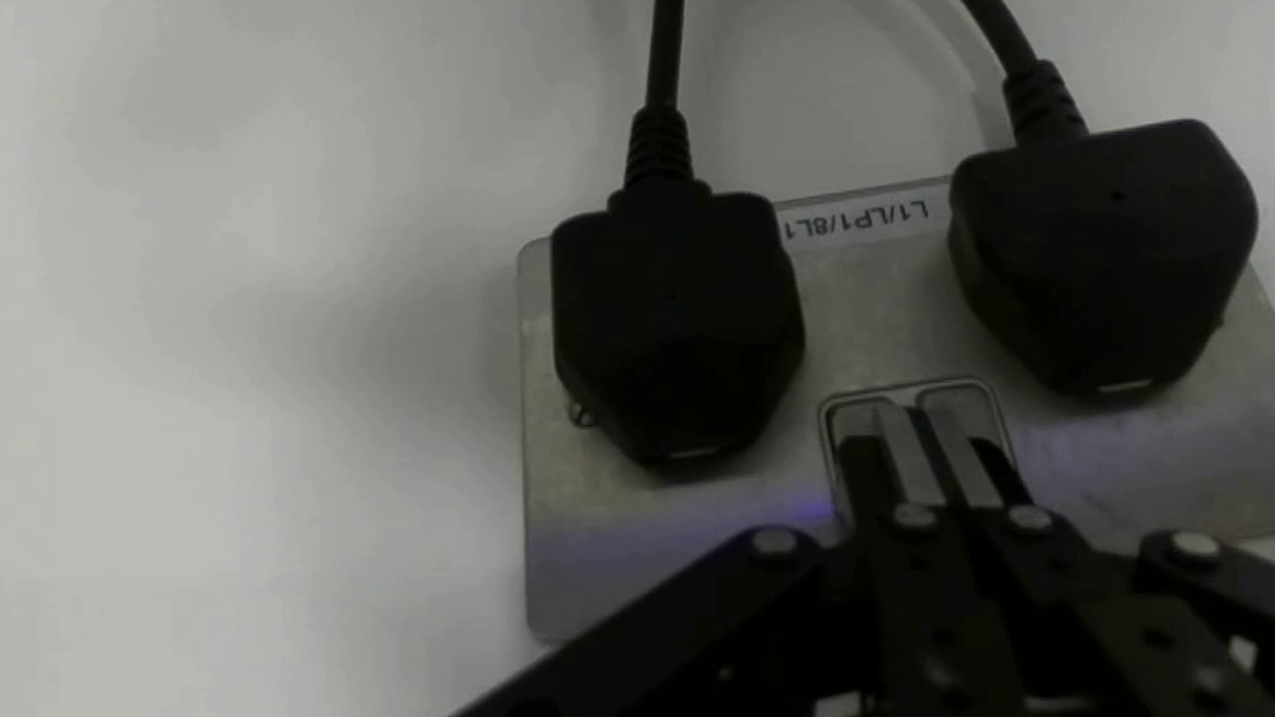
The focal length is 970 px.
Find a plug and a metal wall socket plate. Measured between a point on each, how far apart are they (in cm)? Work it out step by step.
Plug: pixel (673, 275), depth ≈ 17.6 cm
Metal wall socket plate: pixel (1214, 456), depth ≈ 17.4 cm
Gap in the image plane ≈ 10.3 cm
Depth gap = 17.6 − 17.4 = 0.2 cm
Total distance = √(gap in the image plane² + depth gap²) = √(10.3² + 0.2²) = 10.3 cm
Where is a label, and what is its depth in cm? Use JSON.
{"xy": [893, 211], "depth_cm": 20.7}
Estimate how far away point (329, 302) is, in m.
0.211
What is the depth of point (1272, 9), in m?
0.226
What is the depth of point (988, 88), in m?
0.223
